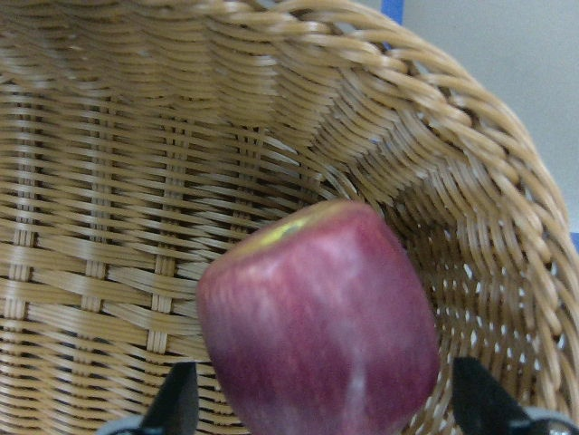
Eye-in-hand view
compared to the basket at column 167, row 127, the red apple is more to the right in this shot.
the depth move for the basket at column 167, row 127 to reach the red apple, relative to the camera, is closer
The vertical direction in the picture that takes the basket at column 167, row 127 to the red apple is down.
